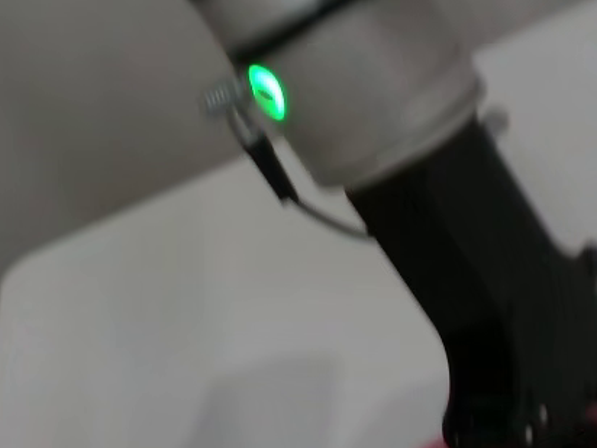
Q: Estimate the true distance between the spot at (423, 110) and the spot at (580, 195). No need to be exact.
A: approx. 0.28 m
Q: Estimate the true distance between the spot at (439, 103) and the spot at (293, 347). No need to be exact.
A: approx. 0.27 m
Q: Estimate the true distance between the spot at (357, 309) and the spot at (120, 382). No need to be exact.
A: approx. 0.15 m
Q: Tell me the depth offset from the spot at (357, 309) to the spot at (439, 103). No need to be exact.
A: approx. -0.26 m
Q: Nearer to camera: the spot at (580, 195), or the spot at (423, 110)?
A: the spot at (423, 110)
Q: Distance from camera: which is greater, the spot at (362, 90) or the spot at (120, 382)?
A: the spot at (120, 382)
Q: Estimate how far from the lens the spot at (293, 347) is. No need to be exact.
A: approx. 0.49 m
